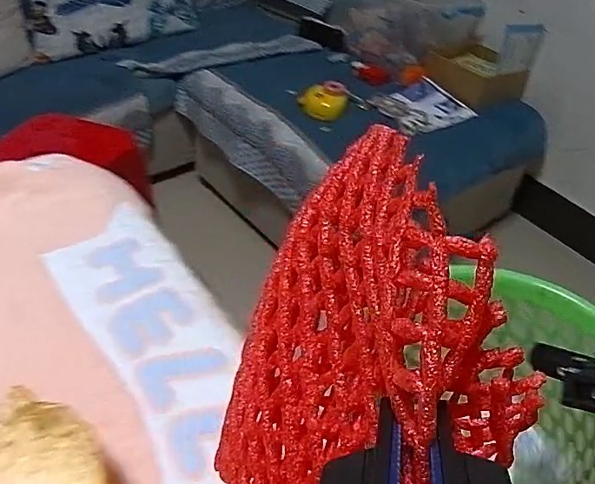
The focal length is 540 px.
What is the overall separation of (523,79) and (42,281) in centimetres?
146.3

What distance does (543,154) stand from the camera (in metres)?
1.485

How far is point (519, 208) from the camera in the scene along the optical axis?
5.337 feet

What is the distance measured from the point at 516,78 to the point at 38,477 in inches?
60.18

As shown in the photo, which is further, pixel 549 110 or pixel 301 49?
pixel 301 49

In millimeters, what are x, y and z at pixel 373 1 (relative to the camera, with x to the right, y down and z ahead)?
(200, -731, 1499)

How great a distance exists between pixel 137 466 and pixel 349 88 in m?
1.284

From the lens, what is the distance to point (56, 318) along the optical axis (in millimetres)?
339

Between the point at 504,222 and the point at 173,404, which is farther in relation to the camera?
the point at 504,222

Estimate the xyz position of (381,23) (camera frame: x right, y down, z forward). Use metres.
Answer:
(0.228, -0.658, 1.498)

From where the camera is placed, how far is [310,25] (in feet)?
5.466

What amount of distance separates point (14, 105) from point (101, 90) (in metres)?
0.262

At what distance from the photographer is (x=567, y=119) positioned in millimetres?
1405

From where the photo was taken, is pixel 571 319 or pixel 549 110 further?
pixel 549 110

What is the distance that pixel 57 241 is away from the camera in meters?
0.400

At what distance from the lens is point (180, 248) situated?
142.1cm

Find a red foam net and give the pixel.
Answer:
[356, 316]

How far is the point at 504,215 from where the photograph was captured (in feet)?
5.254
